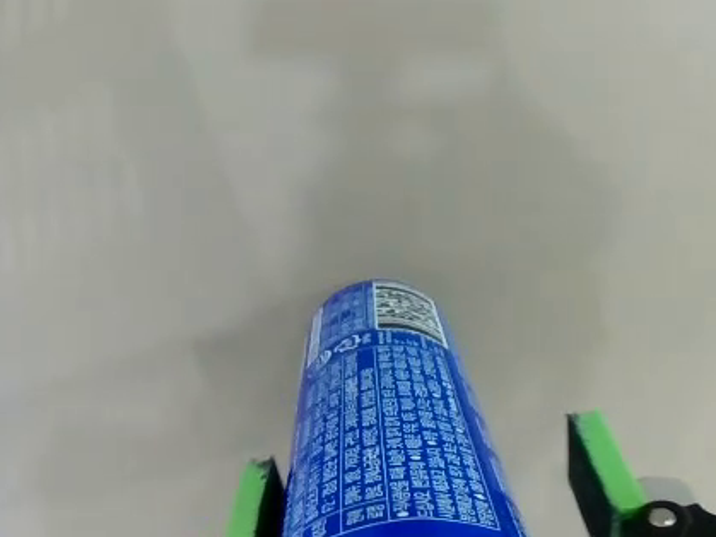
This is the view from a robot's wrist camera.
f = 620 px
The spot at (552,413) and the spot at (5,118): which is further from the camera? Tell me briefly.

The spot at (552,413) lies farther out.

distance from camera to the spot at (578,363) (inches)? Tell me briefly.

I'd estimate 9.4 inches.

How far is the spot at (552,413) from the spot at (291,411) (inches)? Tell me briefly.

I'd say 4.3 inches.

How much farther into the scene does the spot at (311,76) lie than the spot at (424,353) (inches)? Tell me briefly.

About 1.9 inches further away.

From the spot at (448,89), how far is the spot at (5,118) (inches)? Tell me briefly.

Roughly 6.7 inches in a straight line.

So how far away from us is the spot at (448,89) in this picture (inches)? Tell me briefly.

Approximately 8.2 inches.

